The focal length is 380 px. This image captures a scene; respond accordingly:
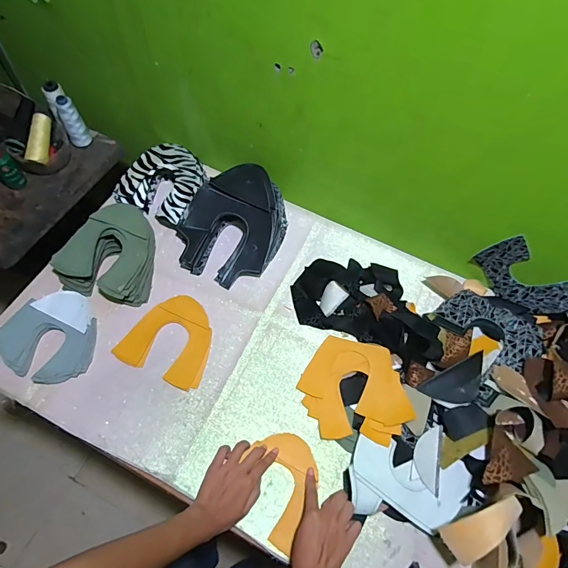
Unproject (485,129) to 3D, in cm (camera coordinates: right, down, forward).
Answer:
(28.3, -21.6, 54.0)

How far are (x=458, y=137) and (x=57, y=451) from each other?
1.47m

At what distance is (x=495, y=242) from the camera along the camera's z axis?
2.210 feet

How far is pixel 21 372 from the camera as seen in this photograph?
25.32 inches

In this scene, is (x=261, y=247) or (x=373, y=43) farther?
(x=261, y=247)

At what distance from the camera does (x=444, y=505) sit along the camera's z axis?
57.0 centimetres

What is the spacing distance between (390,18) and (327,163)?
0.889 ft

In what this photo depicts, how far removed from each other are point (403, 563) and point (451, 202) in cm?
58.2

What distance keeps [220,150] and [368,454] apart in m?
0.69

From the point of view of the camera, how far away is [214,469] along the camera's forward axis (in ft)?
1.79

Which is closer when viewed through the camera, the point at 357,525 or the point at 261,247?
the point at 357,525

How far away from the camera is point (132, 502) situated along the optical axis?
1.23m

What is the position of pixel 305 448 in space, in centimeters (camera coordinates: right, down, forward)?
(3.6, 27.5, 61.6)

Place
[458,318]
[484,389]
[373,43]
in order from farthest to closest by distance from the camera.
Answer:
1. [458,318]
2. [484,389]
3. [373,43]

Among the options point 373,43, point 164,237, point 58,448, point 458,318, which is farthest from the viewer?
point 58,448

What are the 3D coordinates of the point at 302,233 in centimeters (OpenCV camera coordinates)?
(3.8, -10.9, 82.1)

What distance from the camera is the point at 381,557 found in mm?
553

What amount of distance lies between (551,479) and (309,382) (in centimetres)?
38.3

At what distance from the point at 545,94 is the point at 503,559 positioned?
58.2 cm

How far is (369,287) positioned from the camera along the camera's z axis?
2.483ft

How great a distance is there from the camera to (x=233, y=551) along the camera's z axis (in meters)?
1.21

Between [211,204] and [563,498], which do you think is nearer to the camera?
[563,498]

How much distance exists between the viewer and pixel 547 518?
0.49m
